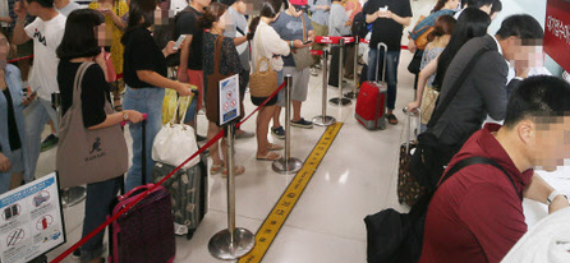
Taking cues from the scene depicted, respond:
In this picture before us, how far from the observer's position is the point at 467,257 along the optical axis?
1.54 m

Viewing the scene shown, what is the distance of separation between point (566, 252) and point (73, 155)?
283 cm

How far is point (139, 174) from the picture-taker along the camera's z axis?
407 cm

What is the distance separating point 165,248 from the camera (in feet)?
11.1

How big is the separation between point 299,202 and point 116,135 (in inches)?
70.7

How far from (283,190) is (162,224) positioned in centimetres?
157

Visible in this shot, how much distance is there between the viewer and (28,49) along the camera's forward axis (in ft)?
24.1

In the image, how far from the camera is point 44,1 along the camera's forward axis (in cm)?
423

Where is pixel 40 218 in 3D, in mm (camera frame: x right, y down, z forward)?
(-972, 348, 2061)

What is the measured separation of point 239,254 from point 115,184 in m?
0.99

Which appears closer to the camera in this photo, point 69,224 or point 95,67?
point 95,67

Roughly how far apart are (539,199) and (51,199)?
85.2 inches

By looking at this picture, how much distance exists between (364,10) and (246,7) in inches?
88.8

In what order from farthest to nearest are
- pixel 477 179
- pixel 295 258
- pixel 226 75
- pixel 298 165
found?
pixel 298 165
pixel 226 75
pixel 295 258
pixel 477 179

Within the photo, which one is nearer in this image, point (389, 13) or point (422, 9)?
point (389, 13)

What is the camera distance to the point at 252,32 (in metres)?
5.61

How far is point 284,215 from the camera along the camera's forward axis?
420cm

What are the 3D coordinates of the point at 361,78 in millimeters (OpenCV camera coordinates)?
(1191, -827, 7644)

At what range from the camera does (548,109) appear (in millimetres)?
1554

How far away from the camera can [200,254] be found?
3.66 metres

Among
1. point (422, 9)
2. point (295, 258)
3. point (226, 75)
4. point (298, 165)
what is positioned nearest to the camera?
point (295, 258)

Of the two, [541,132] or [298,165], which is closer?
[541,132]

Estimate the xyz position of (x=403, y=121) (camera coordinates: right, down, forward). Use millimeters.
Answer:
(1612, -130, 6638)
